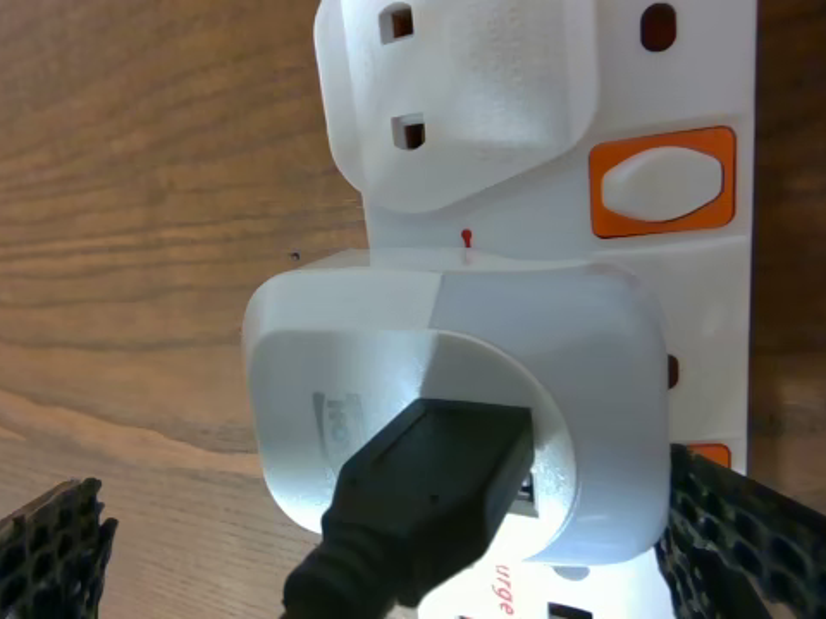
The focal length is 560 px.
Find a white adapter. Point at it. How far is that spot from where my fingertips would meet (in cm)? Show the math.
Where the fingertips would meet: at (349, 512), depth: about 9.5 cm
White adapter: at (541, 119), depth: about 8.7 cm
Ahead = object depth - fingertip depth = 8.7 - 9.5 = -0.8 cm
Right of the fingertips: about 3.0 cm
Down from the fingertips: about -6.4 cm
Distance = sqrt(ahead^2 + right^2 + down^2) = sqrt((-0.8)^2 + 3.0^2 + (-6.4)^2) = 7.1 cm
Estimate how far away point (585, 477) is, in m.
0.071
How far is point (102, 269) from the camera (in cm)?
19.2
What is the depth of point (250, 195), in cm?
15.5
